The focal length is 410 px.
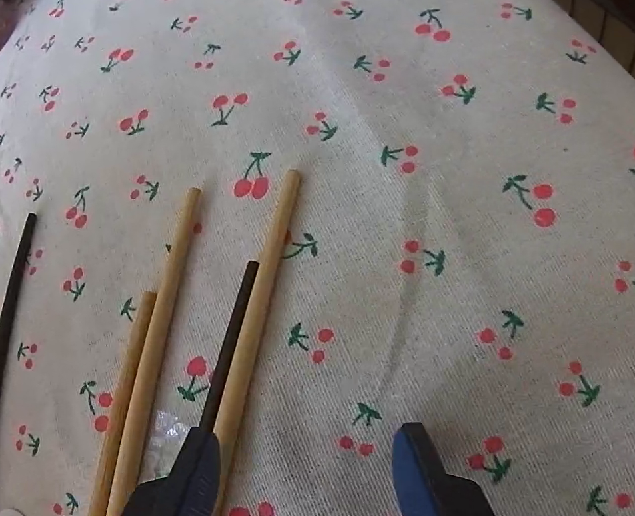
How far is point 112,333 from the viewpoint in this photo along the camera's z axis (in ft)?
0.511

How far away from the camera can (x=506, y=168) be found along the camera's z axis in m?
0.138

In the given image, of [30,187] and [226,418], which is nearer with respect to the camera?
[226,418]

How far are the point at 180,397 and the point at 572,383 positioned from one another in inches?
4.41

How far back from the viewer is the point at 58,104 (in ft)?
0.674

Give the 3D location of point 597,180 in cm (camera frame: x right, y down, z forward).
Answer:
(8.2, -2.4, 12.7)

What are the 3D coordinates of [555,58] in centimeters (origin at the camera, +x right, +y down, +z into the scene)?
(8.1, -7.0, 14.5)

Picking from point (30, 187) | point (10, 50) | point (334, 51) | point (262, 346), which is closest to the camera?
point (262, 346)

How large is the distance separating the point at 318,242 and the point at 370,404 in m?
0.050

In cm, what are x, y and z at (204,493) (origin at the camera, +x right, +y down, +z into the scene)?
(-2.5, 5.1, 9.7)

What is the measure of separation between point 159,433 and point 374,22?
0.162 meters

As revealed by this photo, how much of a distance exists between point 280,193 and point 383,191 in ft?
0.108

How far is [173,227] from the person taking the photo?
0.536 feet

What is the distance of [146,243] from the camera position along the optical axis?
0.164 m

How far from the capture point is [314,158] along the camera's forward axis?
157 millimetres

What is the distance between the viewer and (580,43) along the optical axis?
0.146 m

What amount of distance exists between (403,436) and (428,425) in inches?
0.56

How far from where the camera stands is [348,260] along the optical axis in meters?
0.142

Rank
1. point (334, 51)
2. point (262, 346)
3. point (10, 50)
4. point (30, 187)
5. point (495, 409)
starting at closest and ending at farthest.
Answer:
point (495, 409) < point (262, 346) < point (334, 51) < point (30, 187) < point (10, 50)

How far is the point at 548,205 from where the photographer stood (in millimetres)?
130

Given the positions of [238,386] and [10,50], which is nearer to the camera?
[238,386]

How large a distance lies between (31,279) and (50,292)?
14mm

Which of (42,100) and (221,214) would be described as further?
(42,100)
